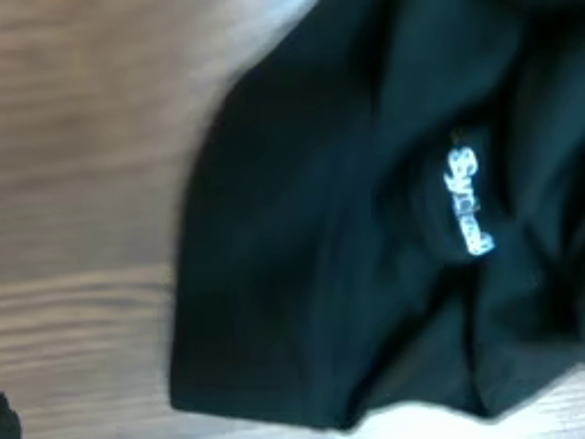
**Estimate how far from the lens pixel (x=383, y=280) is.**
28.3 cm

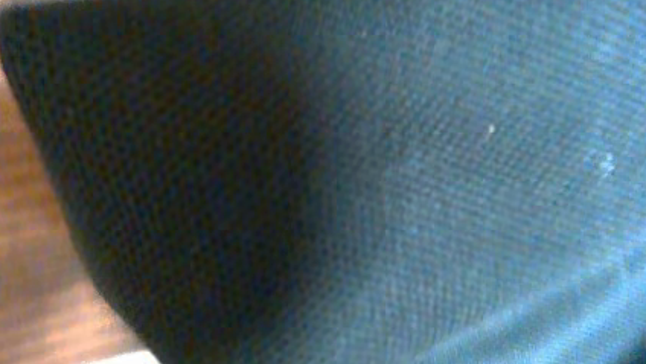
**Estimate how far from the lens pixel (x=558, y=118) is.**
10.6 cm

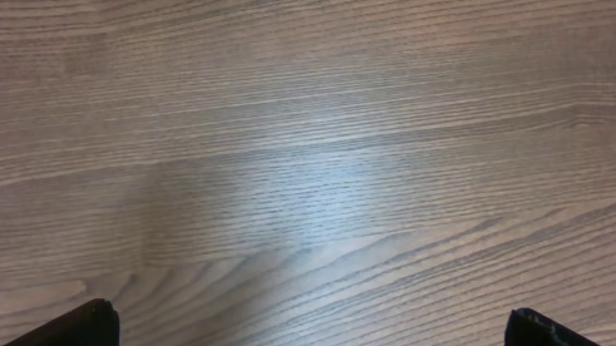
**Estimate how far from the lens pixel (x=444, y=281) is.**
37.3 cm

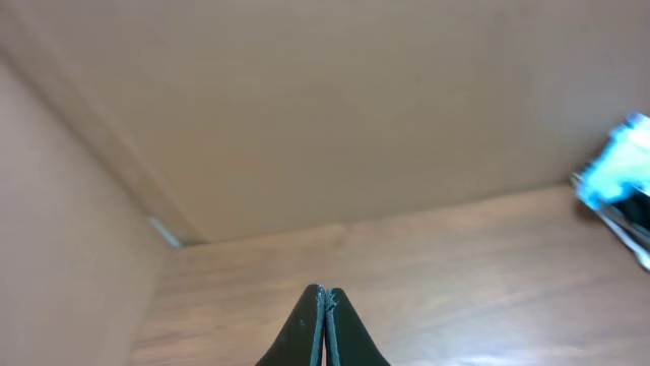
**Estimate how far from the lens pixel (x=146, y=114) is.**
64.0 cm

